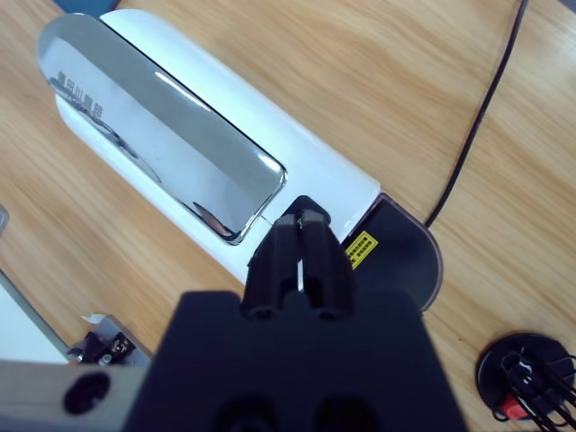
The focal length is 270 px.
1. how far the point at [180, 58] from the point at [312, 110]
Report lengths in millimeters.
218
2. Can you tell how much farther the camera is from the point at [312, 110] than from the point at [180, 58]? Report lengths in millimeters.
193
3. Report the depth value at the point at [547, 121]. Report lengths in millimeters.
291
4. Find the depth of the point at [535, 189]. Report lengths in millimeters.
298
